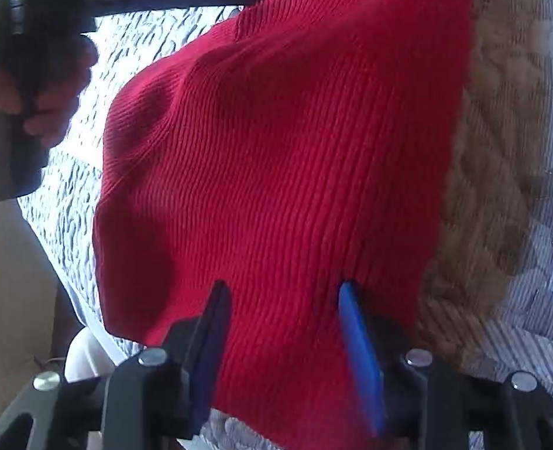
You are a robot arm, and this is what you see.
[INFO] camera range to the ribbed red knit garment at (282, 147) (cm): 16.1
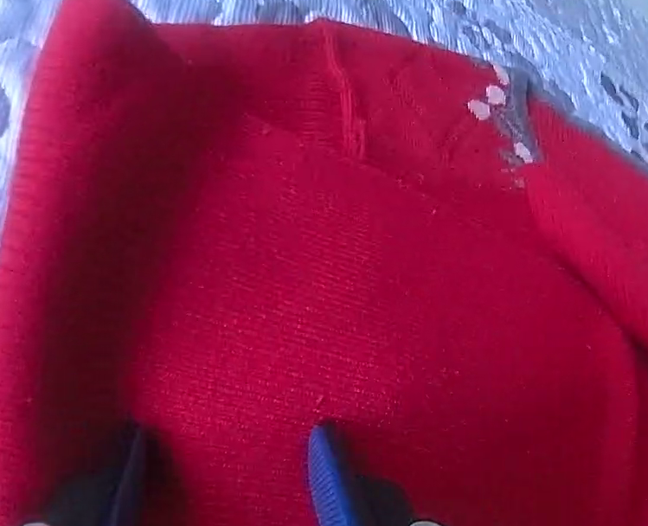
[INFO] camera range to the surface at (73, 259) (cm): 10.2
